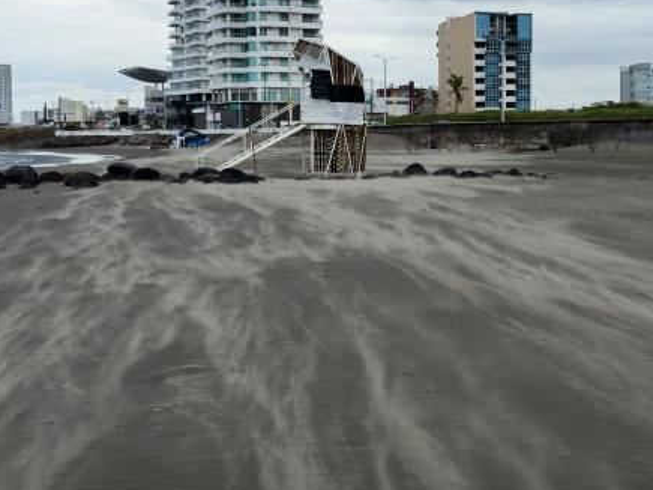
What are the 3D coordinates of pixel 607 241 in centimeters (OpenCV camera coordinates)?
(447, -5, 1284)

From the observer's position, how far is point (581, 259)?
36.5 feet

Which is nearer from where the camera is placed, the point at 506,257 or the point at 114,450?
the point at 114,450

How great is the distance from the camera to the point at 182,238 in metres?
14.5

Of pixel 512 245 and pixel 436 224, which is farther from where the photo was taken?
pixel 436 224

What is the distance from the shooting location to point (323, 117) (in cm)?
3488

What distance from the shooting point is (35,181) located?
30901mm

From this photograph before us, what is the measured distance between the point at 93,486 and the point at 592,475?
2615 mm

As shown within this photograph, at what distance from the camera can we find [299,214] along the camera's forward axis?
18.3 metres

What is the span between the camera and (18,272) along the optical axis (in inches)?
451

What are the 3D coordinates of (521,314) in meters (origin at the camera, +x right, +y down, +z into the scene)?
(1.93, 0.68, 8.07)

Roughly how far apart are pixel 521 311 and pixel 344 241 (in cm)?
564

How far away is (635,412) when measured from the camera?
530 centimetres

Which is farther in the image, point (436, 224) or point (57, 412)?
point (436, 224)

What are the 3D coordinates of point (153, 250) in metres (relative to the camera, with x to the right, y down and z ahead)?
(-2.54, 0.06, 13.14)

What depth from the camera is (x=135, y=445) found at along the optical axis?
5179mm

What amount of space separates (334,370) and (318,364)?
214mm

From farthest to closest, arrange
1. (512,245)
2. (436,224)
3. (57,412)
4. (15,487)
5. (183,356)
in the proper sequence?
(436,224) > (512,245) > (183,356) > (57,412) > (15,487)

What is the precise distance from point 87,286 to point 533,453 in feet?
22.6

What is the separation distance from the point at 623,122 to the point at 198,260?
58.7 metres

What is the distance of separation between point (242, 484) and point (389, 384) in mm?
1818

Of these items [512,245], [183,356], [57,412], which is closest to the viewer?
[57,412]

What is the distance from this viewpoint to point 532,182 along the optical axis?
28.1 m
